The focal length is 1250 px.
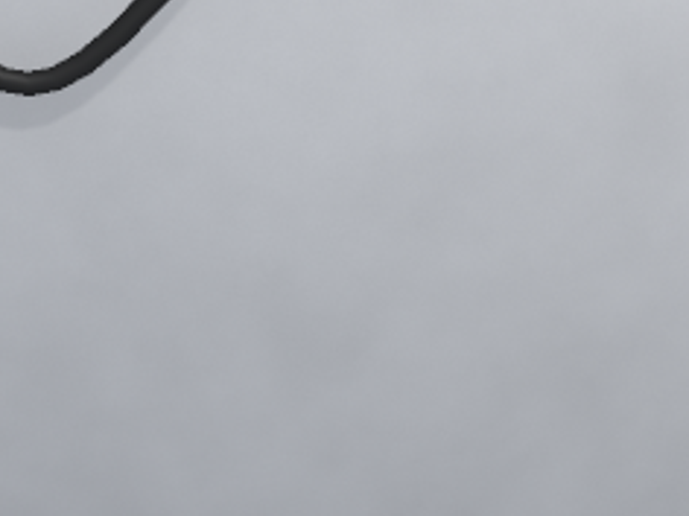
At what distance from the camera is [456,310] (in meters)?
0.346

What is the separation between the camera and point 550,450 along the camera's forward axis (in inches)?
14.76

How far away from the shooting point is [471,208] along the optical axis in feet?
1.093

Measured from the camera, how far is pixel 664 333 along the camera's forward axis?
365 mm

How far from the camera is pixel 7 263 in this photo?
31.1 centimetres

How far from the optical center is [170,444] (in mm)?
345
